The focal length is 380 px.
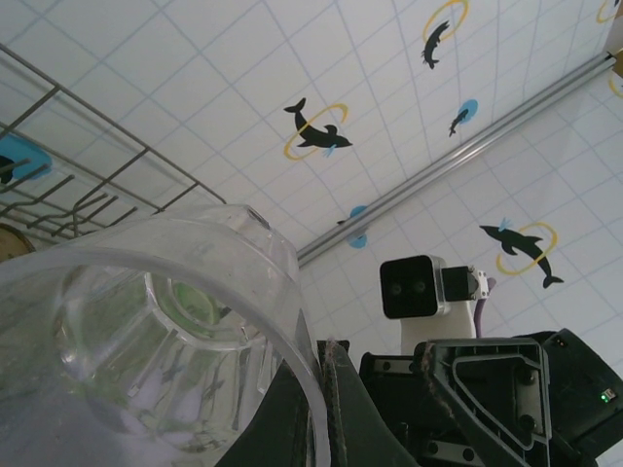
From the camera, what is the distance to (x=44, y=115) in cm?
41.8

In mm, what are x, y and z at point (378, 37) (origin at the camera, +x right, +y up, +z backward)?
(96, 279, -534)

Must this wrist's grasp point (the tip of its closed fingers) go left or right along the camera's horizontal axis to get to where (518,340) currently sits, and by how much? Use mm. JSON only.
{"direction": "right", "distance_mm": 98}

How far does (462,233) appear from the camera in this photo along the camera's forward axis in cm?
84.9

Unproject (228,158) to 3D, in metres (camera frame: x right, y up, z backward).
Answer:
(-0.129, 0.121, -0.598)

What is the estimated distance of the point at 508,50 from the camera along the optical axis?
0.680m

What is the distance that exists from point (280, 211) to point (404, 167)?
0.299 metres

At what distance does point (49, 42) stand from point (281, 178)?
1.304 ft

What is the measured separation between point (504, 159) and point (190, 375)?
89.4 cm

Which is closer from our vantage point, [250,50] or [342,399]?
[342,399]

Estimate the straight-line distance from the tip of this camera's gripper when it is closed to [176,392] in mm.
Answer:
65

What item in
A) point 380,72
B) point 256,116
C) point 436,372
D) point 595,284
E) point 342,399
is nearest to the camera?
point 342,399

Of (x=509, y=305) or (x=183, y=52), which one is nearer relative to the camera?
(x=183, y=52)

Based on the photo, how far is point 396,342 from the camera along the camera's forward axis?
0.837 metres

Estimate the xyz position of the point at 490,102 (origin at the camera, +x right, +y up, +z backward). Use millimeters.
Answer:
(375, 277, -789)

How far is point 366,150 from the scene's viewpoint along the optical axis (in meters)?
0.740

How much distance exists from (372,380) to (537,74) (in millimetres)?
806

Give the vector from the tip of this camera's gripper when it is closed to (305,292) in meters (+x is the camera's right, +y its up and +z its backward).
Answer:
(-0.014, -0.109, -0.860)

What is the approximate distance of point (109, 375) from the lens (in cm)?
12.6

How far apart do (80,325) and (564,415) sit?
272mm

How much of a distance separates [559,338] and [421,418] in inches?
4.73

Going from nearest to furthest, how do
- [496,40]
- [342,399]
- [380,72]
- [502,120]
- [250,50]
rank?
[342,399] < [250,50] < [380,72] < [496,40] < [502,120]

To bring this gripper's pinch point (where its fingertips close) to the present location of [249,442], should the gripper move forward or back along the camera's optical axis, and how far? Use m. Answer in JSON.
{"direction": "back", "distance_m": 0.040}

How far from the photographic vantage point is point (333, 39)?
505 mm

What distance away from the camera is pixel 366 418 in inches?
2.39

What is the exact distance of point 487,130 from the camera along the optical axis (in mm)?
866

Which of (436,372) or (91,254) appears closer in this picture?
(91,254)
